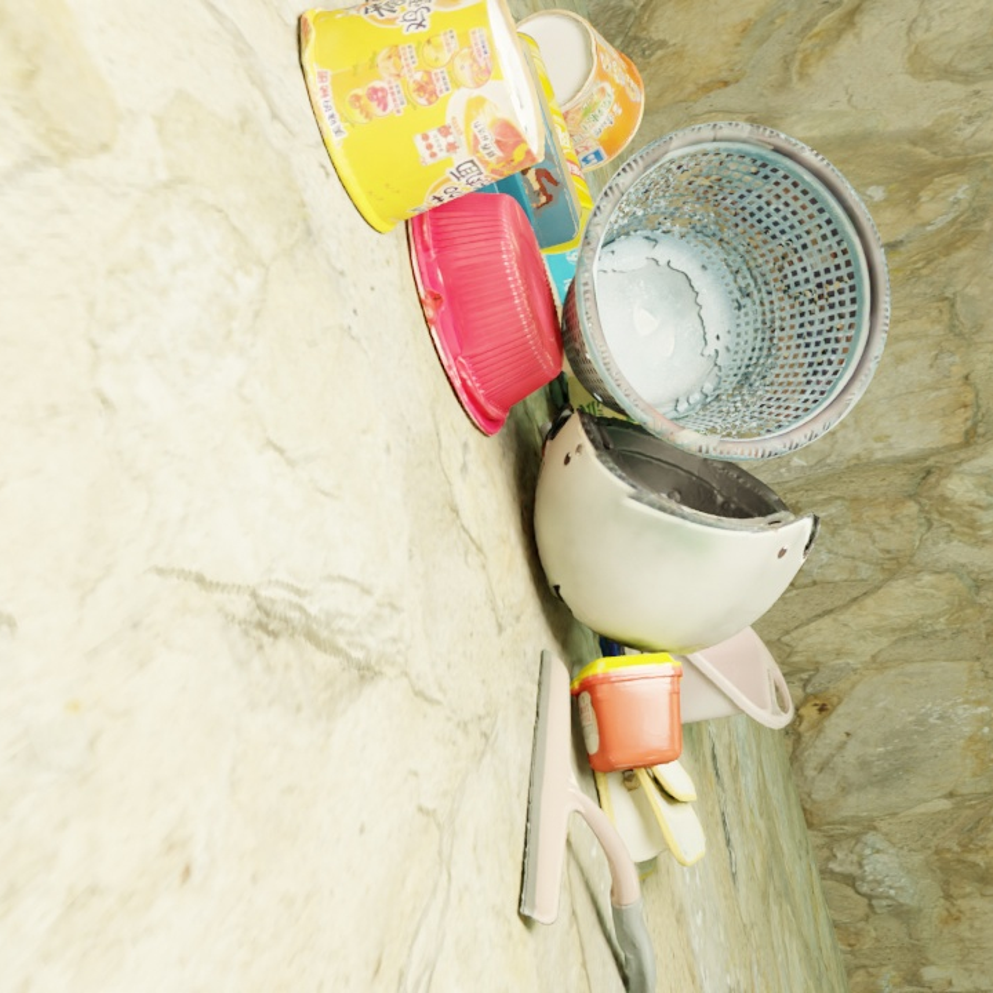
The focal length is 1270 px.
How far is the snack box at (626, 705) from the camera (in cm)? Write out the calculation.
Opposite edges: (626, 655), (626, 771)
Real size ≈ 8.6 cm
Apparent size = 771 - 655 = 116 px
Depth = focal length · real size / apparent size = 1270 · 8.6 / 116 = 94.2 cm
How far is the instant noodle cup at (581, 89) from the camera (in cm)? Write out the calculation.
Opposite edges: (544, 10), (613, 158)
Real size ≈ 17.4 cm
Apparent size = √((613 - 544)² + (158 - 10)²) = 163 px
Depth = focal length · real size / apparent size = 1270 · 17.4 / 163 = 135.6 cm
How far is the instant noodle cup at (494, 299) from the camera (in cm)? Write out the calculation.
Opposite edges: (426, 211), (499, 430)
Real size ≈ 16.7 cm
Apparent size = √((499 - 426)² + (430 - 211)²) = 231 px
Depth = focal length · real size / apparent size = 1270 · 16.7 / 231 = 91.8 cm
